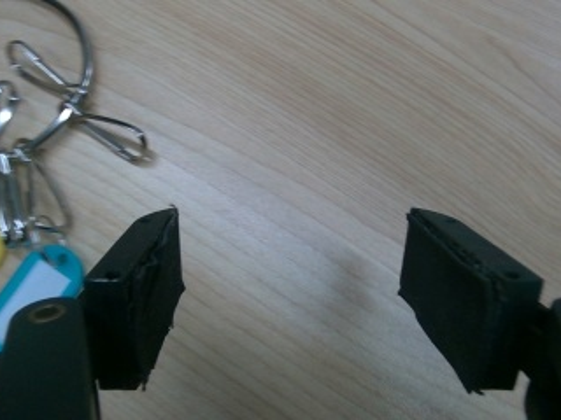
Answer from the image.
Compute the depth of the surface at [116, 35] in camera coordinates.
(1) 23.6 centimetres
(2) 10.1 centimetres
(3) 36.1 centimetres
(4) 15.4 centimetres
4
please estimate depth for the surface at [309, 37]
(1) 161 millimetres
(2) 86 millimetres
1
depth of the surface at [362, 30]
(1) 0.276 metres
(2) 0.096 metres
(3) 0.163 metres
3
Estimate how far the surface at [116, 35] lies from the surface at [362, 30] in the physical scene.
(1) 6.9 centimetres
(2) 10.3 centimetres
2
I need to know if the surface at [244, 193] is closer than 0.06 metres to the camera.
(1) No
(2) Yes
1
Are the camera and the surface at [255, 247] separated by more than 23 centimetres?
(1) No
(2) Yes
1
